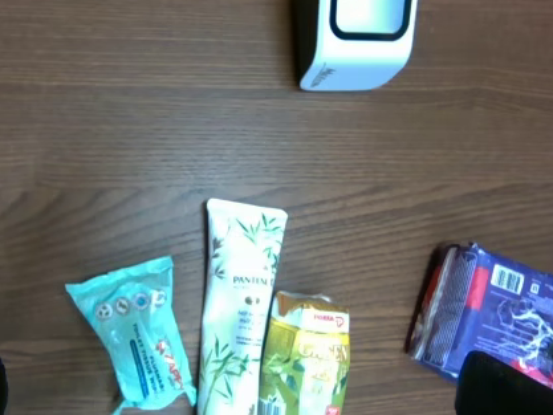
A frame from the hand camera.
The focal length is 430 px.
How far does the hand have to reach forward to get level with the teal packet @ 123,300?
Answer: Around 8.3 inches to go.
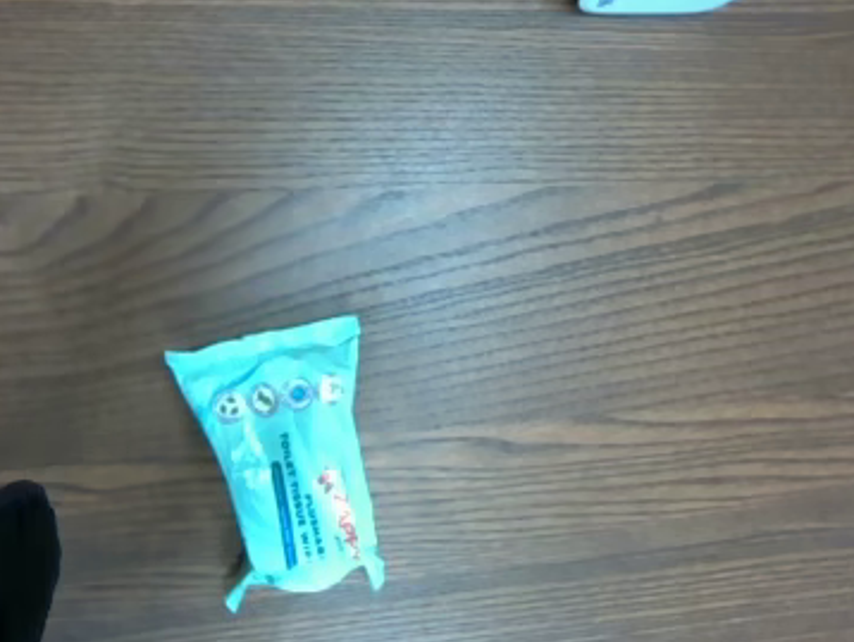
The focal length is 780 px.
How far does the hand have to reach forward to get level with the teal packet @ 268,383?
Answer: Around 8.6 inches to go.
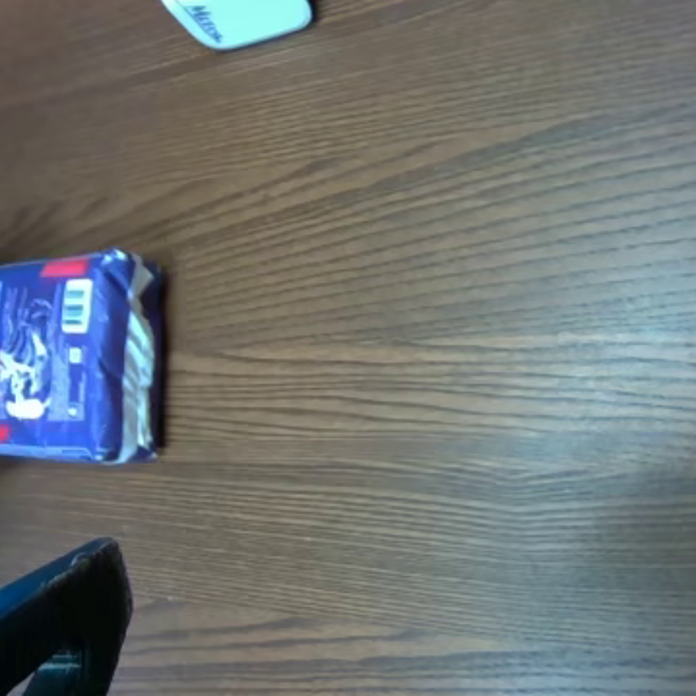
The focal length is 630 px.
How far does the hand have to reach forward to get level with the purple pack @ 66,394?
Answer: Around 10.4 inches to go.
